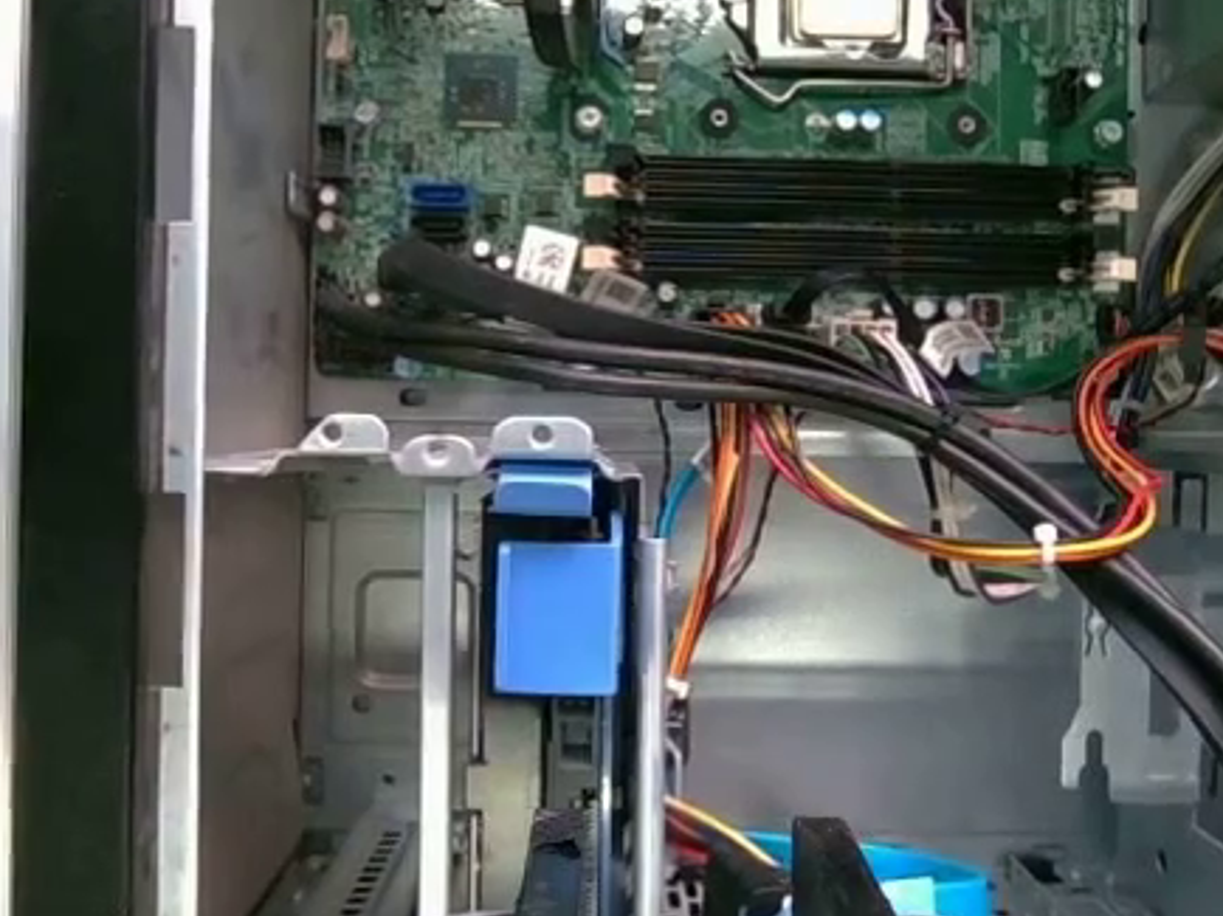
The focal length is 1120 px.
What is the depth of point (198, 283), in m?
0.18
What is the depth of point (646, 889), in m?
0.20
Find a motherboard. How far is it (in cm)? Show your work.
Location: (711, 15)
Endpoints: (319, 44), (1128, 59)
Size in the image = √((1128 − 319)² + (59 − 44)²) = 809 px
Real size ≈ 24.4 cm
Distance from the camera = focal length × real size ÷ size in the image = 1120 × 24.4 ÷ 809 = 33.8 cm
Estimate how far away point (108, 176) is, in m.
0.17
